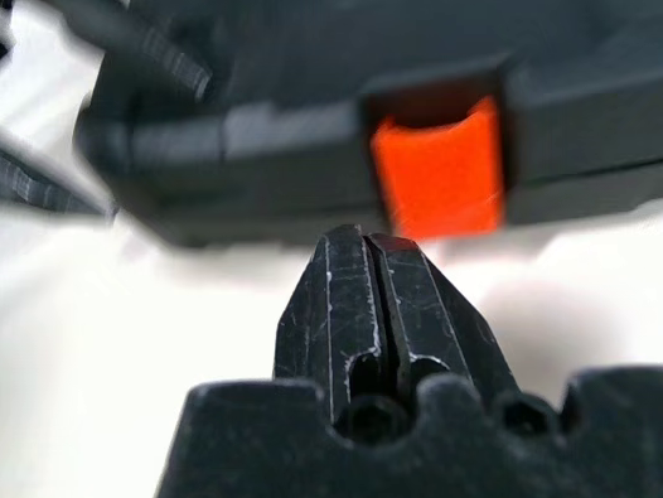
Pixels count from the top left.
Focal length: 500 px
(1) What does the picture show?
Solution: A black gripper with pointed jaws is in front of a blurry dark object with a bright orange part, against a whitish background.
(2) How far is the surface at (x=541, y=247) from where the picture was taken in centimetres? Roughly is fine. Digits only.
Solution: 16
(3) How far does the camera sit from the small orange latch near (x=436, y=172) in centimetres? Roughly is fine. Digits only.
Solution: 14
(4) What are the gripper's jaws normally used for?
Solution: They are used for grasping and holding objects.
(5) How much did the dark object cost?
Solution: The photo can't tell its price.
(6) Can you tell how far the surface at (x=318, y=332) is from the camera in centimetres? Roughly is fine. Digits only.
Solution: 7
